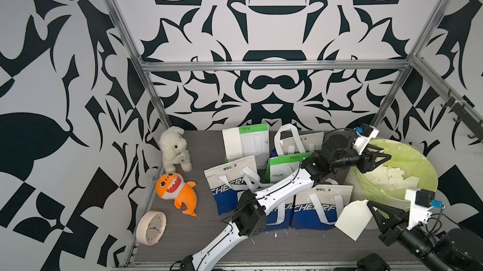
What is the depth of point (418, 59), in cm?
91.0
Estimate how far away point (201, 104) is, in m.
1.151
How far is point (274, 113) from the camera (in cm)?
120.3
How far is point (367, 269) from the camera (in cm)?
65.4
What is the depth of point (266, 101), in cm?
114.6
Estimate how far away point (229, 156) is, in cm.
93.1
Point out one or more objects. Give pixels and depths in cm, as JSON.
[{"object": "white receipt on back bag", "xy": [231, 137], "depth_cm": 90.1}, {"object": "white plush rabbit toy", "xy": [172, 144], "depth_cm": 92.5}, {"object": "orange plush monster toy", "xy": [170, 186], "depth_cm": 90.4}, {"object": "aluminium frame", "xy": [412, 62], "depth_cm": 92.6}]
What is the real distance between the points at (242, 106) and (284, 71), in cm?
29.4
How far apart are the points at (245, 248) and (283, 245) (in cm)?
15.4
